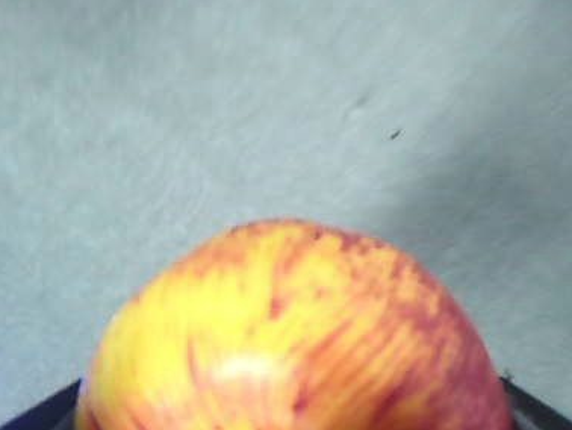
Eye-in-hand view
If I'm looking through this camera, how far away is point column 115, row 5 (cm)? Answer: 34.3 cm
Which is further into the scene, point column 135, row 388 or point column 345, row 40? Answer: Point column 345, row 40
How far from the camera would you say point column 321, row 367 is (cm)? Answer: 8.9 cm
how about point column 559, row 283, is it farther than 30 cm from the camera
Reply YES or NO. Answer: YES
What is the depth value of point column 533, row 141 (cm)? Answer: 36.8 cm
